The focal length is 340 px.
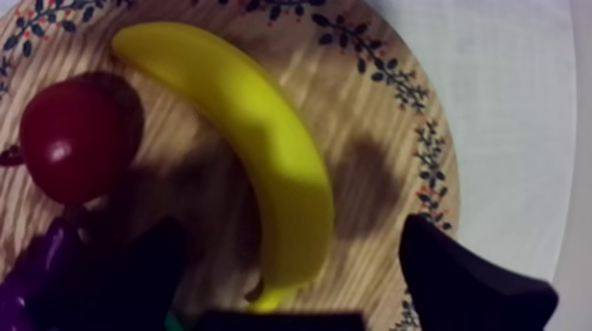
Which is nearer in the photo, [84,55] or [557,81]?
[84,55]

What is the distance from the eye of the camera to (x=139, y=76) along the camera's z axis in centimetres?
13.4

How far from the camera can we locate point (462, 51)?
193mm

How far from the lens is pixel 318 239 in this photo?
14.3 centimetres

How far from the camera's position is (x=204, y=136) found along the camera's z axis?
149 mm

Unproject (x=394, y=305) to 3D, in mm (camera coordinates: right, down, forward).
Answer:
(55, 87, 196)

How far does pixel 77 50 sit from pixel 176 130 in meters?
0.060

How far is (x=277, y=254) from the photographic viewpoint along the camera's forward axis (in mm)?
142

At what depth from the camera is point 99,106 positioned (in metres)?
0.102

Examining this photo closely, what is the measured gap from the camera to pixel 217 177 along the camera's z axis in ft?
0.507

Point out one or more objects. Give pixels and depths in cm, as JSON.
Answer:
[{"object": "red fruit", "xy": [71, 141], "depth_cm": 9.4}, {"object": "banana", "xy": [255, 150], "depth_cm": 12.8}]

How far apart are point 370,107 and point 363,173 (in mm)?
34

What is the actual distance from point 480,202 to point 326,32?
0.526ft

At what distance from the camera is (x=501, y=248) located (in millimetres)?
243

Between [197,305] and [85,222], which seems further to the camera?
[197,305]

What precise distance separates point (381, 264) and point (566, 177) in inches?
9.21

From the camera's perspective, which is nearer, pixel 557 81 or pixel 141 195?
pixel 141 195

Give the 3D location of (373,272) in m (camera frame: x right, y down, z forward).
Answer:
(0.040, 0.061, 0.190)
